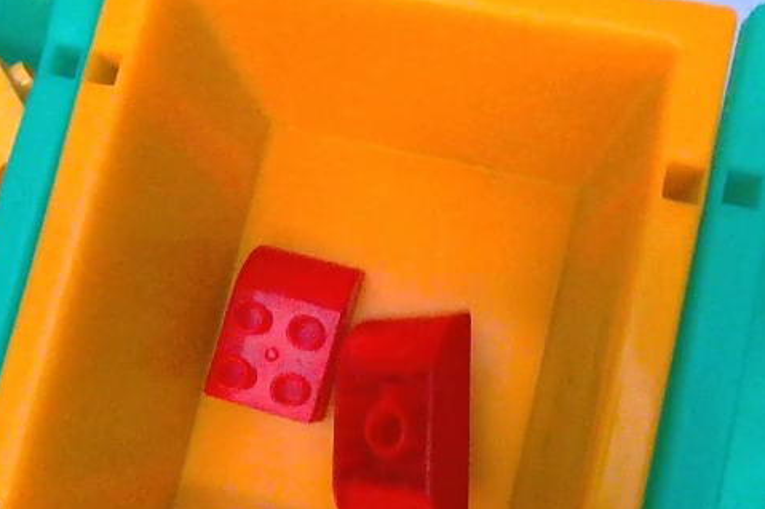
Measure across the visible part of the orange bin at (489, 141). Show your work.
Physical span: about 11.8 cm
Edges: (30, 277), (658, 406)
Span in the image = sqrt((658 - 30)^2 + (406 - 277)^2) = 641 px
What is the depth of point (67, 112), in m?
0.122
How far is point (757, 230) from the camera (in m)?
0.108
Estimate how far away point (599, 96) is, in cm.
13.4
